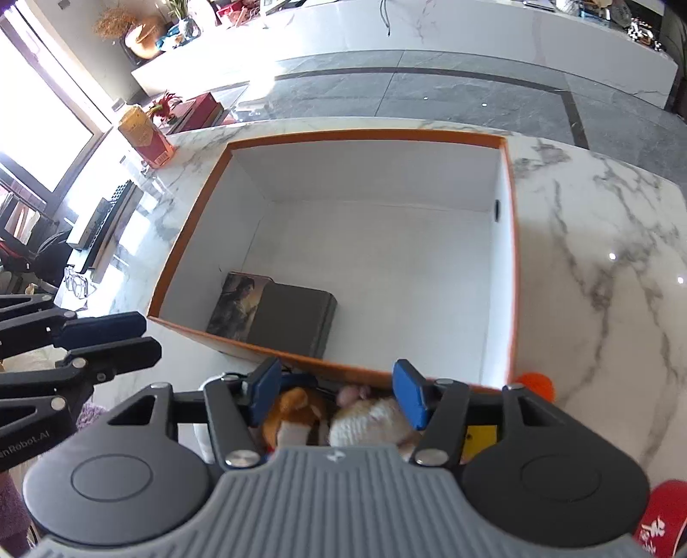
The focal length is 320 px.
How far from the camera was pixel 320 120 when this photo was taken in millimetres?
472

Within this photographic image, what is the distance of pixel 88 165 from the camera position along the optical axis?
1.75 m

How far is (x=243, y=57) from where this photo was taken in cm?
146.6

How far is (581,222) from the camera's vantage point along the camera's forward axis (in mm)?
299

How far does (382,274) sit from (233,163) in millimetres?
214

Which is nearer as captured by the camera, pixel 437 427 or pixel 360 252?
pixel 437 427

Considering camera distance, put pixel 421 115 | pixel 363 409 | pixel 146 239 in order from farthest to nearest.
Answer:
pixel 421 115 > pixel 146 239 > pixel 363 409

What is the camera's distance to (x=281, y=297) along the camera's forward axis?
0.33 meters

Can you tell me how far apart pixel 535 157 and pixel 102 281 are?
74.6cm

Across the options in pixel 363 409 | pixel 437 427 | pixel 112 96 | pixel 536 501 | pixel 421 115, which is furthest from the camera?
pixel 112 96

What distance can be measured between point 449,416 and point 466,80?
1.37 m

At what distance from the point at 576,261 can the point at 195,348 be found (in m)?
0.47

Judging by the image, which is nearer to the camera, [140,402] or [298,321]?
[140,402]

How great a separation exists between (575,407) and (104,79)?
3600 millimetres

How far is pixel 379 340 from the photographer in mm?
315

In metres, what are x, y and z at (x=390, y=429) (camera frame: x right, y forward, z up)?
(0.039, 0.219, -0.101)

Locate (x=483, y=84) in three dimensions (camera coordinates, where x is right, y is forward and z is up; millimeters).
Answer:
(573, 978, 806)

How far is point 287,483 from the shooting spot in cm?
5.0

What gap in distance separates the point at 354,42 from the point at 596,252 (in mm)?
1560

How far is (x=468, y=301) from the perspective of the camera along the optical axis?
0.997 ft

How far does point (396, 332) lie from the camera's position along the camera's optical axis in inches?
12.31

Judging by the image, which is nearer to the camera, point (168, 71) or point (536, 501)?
point (536, 501)

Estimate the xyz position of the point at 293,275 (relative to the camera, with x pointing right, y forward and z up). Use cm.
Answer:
(-5.0, 36.7, 1.7)
